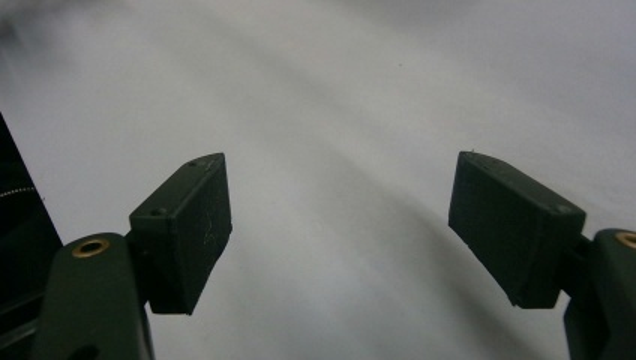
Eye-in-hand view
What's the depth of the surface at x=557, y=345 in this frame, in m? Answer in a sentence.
From where the picture was taken, the surface at x=557, y=345 is about 0.101 m away.
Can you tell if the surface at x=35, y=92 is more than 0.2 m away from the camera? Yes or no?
Yes.
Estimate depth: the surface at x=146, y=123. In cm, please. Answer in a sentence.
The surface at x=146, y=123 appears at a camera distance of 20.3 cm.
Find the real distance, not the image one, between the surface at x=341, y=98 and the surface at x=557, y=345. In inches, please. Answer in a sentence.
The surface at x=557, y=345 lies at a distance from the surface at x=341, y=98 of about 5.1 in.
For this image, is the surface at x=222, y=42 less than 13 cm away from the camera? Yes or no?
No.
